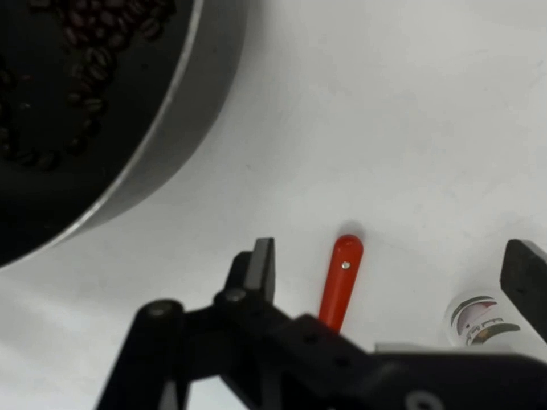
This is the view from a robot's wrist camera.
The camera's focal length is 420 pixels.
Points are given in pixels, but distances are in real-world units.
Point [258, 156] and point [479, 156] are 5 inches apart.
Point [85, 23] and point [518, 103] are 10 inches apart.
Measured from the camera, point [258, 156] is 10 inches away.
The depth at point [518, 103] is 9 inches.
